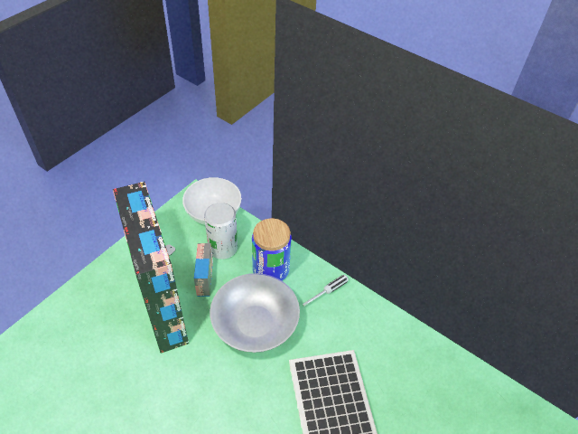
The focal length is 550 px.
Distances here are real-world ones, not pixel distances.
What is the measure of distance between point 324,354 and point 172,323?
299mm

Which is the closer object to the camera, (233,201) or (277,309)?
(277,309)

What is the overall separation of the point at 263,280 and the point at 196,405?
0.918 ft

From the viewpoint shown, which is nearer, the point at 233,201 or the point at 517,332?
the point at 233,201

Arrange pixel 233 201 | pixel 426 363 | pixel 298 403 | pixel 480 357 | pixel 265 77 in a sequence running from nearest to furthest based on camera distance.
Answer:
pixel 298 403 → pixel 426 363 → pixel 233 201 → pixel 480 357 → pixel 265 77

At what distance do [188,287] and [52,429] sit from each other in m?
0.363

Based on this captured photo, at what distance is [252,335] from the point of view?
1094 millimetres

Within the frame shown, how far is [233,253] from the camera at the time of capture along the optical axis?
1.214 metres

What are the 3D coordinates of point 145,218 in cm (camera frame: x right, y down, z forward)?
(-24.3, 0.2, 93.1)

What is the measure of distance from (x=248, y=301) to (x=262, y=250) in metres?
0.124

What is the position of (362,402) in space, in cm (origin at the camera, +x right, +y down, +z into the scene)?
(13.5, 34.0, 100.2)

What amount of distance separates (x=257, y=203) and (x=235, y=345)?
1224mm

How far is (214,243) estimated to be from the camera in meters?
1.172

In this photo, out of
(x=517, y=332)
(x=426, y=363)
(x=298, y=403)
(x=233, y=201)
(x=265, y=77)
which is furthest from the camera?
(x=265, y=77)

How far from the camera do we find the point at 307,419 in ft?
3.212

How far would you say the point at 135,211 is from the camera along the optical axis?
94.1 cm

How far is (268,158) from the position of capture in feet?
7.924

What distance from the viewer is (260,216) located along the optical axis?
2200mm

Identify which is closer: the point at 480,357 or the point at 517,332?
the point at 517,332

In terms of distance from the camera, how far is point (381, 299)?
1.165 m

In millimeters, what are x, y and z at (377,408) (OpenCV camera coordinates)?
(163, 354, 1014)

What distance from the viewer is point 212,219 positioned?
3.711 feet

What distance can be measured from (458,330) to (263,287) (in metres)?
0.758
